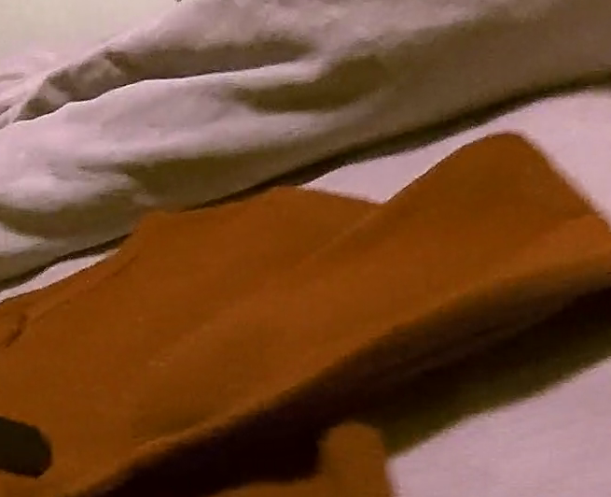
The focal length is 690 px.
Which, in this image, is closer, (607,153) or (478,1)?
(607,153)

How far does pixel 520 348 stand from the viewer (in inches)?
9.51

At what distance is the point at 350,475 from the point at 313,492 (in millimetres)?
13

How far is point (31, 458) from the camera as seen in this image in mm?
215

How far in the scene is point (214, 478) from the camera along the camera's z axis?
0.22m

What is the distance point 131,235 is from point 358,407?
30.8cm

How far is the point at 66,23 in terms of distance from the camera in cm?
224.8

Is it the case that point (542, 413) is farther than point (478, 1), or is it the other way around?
point (478, 1)

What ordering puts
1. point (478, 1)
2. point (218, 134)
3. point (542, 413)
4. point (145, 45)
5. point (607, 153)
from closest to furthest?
1. point (542, 413)
2. point (607, 153)
3. point (478, 1)
4. point (218, 134)
5. point (145, 45)

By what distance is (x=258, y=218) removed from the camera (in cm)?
43.4

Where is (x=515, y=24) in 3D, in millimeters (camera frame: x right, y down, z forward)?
(142, -162, 457)

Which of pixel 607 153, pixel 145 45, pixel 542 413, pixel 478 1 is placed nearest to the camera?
pixel 542 413

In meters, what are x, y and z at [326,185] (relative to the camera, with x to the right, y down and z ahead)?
(0.014, -0.044, 0.481)

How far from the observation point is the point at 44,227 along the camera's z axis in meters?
0.55

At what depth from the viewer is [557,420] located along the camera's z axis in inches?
8.03

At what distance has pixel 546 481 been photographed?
18.4cm

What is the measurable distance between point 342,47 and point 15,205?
297mm

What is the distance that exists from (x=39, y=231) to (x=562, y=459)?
0.48 metres

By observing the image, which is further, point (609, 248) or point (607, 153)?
point (607, 153)

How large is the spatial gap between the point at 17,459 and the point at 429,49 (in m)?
0.38

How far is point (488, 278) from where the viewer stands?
0.715ft

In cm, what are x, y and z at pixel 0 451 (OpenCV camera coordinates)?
(-10.0, 6.2, 20.4)

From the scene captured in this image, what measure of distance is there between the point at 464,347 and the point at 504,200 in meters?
0.10
